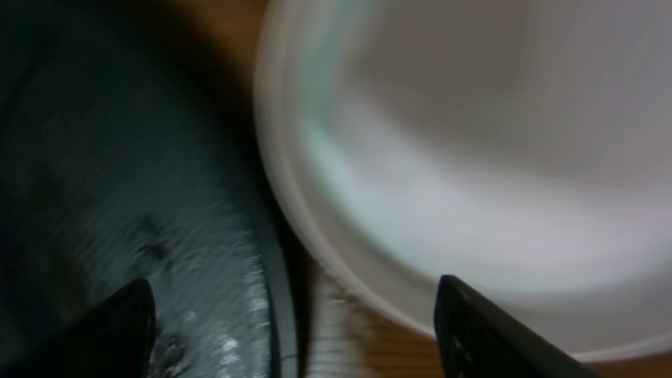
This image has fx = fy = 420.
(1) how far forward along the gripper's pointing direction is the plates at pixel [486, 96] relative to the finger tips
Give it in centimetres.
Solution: about 8.7 centimetres
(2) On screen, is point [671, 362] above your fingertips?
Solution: no
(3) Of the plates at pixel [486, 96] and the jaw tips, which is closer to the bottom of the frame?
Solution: the jaw tips
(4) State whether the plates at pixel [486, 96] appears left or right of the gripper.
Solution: right
